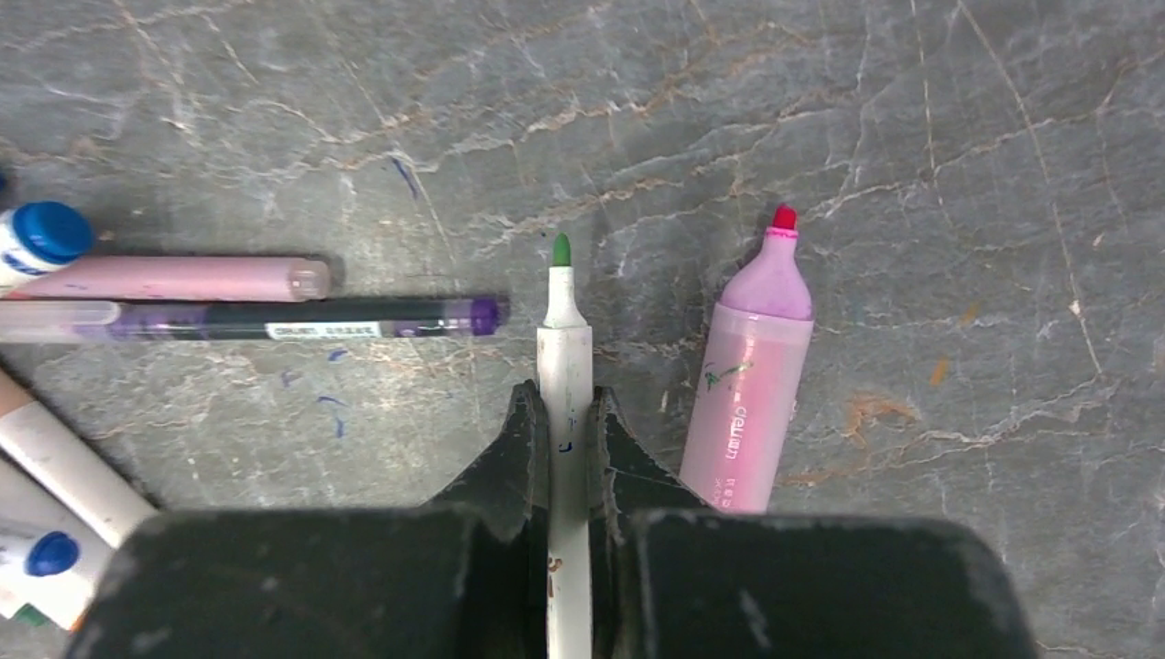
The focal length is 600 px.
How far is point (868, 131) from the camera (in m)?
0.140
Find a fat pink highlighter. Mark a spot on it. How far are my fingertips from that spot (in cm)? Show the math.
Where the fingertips would meet: pixel (573, 398), depth ≈ 15.0 cm
Fat pink highlighter: pixel (763, 316), depth ≈ 13.7 cm
Ahead = object depth - fingertip depth = 13.7 - 15.0 = -1.3 cm
Right of the fingertips ≈ 4.4 cm
Down from the fingertips ≈ -2.0 cm
Distance = √(ahead² + right² + down²) = √((-1.3)² + 4.4² + (-2.0)²) = 5.0 cm
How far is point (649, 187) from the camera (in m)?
0.146
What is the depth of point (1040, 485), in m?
0.156
